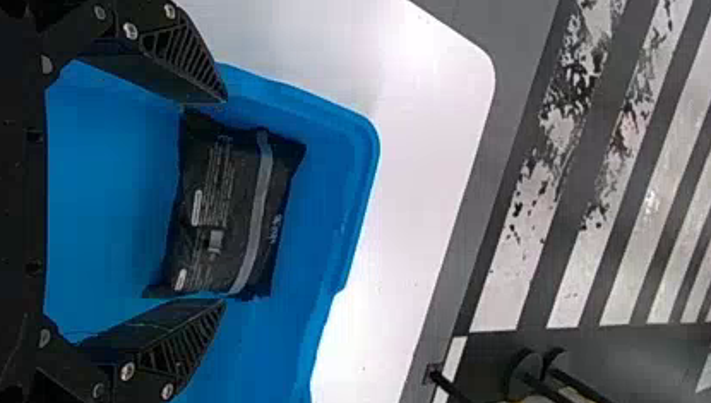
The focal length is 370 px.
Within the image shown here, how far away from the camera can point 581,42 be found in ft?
5.703

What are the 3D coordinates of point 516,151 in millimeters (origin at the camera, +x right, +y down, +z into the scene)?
(730, -226, 1671)

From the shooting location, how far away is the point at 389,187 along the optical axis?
1.183 feet

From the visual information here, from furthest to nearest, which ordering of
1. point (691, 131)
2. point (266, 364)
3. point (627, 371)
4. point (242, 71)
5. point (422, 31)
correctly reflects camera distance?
point (627, 371), point (691, 131), point (422, 31), point (266, 364), point (242, 71)

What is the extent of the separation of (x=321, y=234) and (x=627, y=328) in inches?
143.41

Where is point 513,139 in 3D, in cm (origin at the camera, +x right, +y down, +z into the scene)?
(70.0, -27.4, 163.5)

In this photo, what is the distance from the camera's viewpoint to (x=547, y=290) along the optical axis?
211.7 centimetres

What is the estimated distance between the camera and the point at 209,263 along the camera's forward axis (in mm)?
242

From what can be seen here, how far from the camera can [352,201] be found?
0.830ft

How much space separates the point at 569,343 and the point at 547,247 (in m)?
0.914

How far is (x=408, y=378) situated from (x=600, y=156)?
5.298 feet

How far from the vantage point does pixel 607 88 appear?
1.953m

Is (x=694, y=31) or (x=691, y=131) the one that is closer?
(x=694, y=31)

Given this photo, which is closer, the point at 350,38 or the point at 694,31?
the point at 350,38

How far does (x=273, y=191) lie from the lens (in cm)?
25.6

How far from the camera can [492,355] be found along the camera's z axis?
197.2 cm

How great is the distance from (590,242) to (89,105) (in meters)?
2.616

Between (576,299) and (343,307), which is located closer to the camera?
(343,307)

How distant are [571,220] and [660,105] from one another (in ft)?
3.482

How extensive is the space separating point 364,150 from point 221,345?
202mm

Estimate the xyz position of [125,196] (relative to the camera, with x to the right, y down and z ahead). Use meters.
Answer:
(-0.148, -0.003, 0.238)

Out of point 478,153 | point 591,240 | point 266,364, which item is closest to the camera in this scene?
point 266,364

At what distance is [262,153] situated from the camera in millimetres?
249
